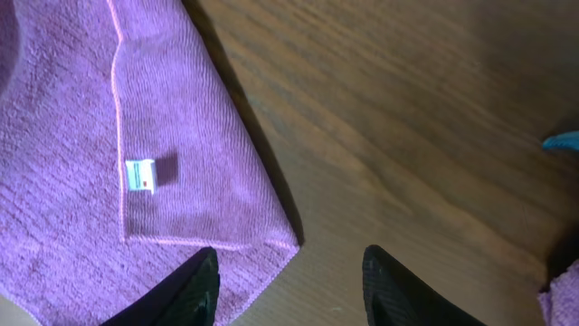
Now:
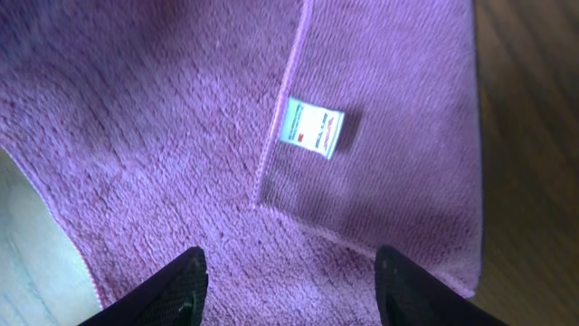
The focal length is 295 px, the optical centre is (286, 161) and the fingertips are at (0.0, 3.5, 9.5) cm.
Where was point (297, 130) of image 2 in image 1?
[140, 180]
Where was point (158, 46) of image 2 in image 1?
[38, 156]
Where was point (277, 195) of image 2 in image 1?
[142, 226]
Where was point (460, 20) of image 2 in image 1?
[202, 79]
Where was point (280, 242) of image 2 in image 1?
[162, 257]
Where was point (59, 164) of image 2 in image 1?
out of view
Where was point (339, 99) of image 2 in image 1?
[160, 149]
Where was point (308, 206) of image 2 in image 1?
[167, 226]
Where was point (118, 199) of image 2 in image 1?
[47, 266]
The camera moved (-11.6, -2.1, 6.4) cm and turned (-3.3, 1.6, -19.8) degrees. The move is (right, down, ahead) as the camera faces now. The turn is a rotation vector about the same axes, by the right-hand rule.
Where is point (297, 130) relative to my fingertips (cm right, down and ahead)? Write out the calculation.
Match in image 1: (140, 180)
Lens distortion: small
With the camera's turn undone = (140, 180) rotated by (3.3, -1.6, 19.8) degrees = (134, 111)
Shift in x = 134 - 297 = -163 px
Pixels from centre = 134 - 286 = -152 px
Depth = (focal length * move right - pixels from centre * move ahead) / shift = (295 * (-11.6) - (-152) * 6.4) / (-163) = (-3422 - (-972.8)) / (-163) = -2449.2 / (-163) = 15.0 cm
Right of the camera = (x - centre x) * depth / focal length = (297 - 286) * 15.0 / 295 = 0.6 cm
Down from the camera = (y - centre y) * depth / focal length = (130 - 161) * 15.0 / 295 = -1.6 cm
Offset = (right, down, depth) - fingertips = (0.6, -1.6, 15.0) - (0.0, 3.5, 9.5) = (0.6, -5.1, 5.5) cm
Between the fingers? no
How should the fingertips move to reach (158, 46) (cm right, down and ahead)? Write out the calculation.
Match in image 1: (38, 156)
Lens distortion: small
With the camera's turn undone = (38, 156) rotated by (3.3, -1.6, 19.8) degrees = (41, 51)
Shift in x = 41 - 158 = -117 px
Pixels from centre = 41 - 286 = -245 px
Depth = (focal length * move right - pixels from centre * move ahead) / shift = (295 * (-11.6) - (-245) * 6.4) / (-117) = (-3422 - (-1568)) / (-117) = -1854 / (-117) = 15.8 cm
Right of the camera = (x - centre x) * depth / focal length = (158 - 286) * 15.8 / 295 = -6.9 cm
Down from the camera = (y - centre y) * depth / focal length = (46 - 161) * 15.8 / 295 = -6.2 cm
Offset = (right, down, depth) - fingertips = (-6.9, -6.2, 15.8) - (0.0, 3.5, 9.5) = (-6.9, -9.7, 6.3) cm
Between the fingers? no
